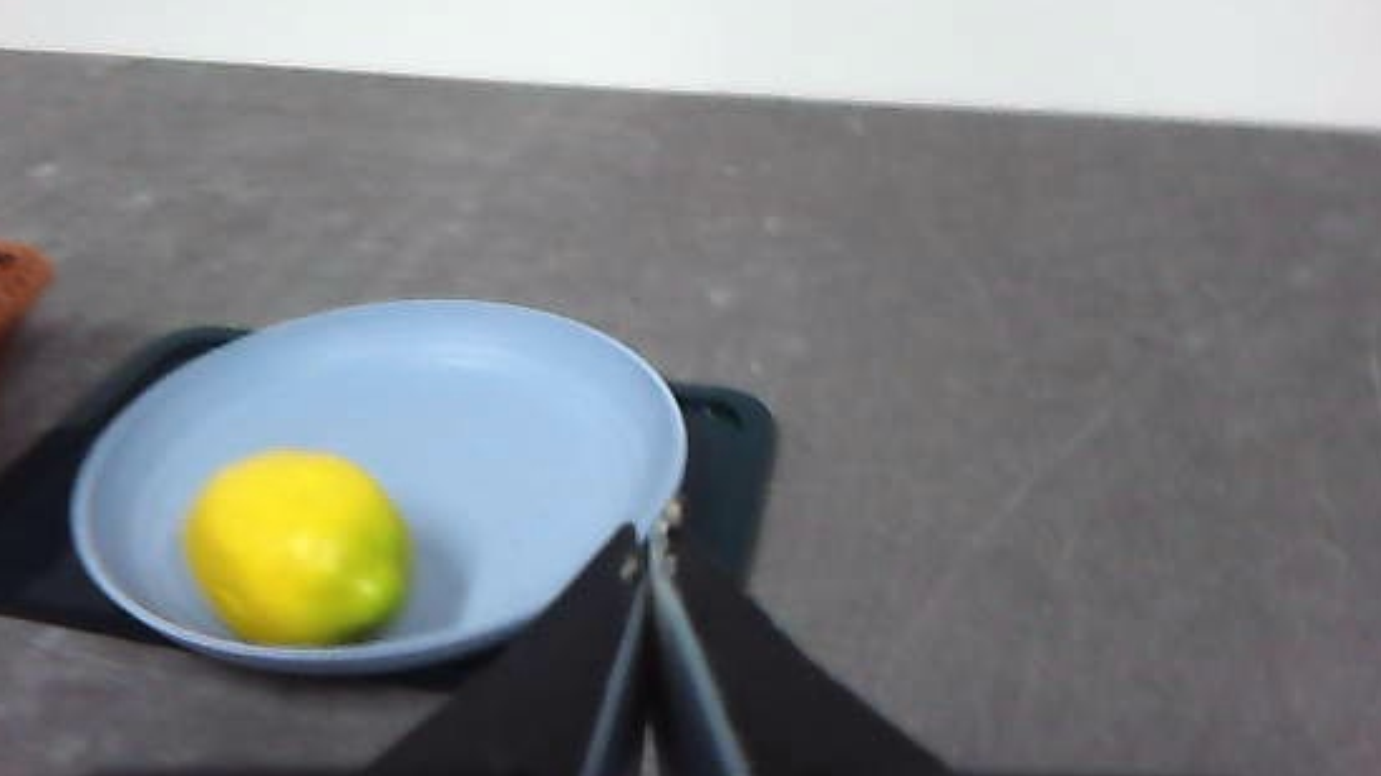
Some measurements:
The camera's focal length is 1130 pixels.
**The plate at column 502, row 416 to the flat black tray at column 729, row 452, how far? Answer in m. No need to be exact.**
0.09 meters.

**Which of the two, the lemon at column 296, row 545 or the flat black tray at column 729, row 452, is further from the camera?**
The flat black tray.

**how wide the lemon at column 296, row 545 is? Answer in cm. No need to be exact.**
6 centimeters.

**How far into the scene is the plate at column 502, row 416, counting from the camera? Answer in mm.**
430 millimeters.

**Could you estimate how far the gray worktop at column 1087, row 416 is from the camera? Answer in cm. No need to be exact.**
45 centimeters.

